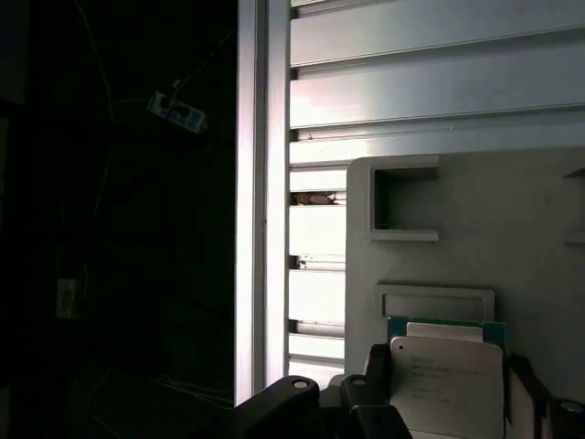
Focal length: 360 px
- Give me the depth of point (362, 417). Measure in m. Digits only.
= 0.112
- Tell me how far into the scene the tray seen at (512, 210) sits, measured from the camera. Measure in m. Digits only.
= 0.161
- what depth is point (383, 244) at
Measure in m. Digits only.
= 0.180
- Which is farther out, point (542, 219) or point (369, 119)?
= point (369, 119)
- Which one is more in the foreground, point (174, 357) or point (568, 71)?
= point (568, 71)
- Could you estimate how far point (206, 194) is from the camera (m)? Digits only.
= 1.118
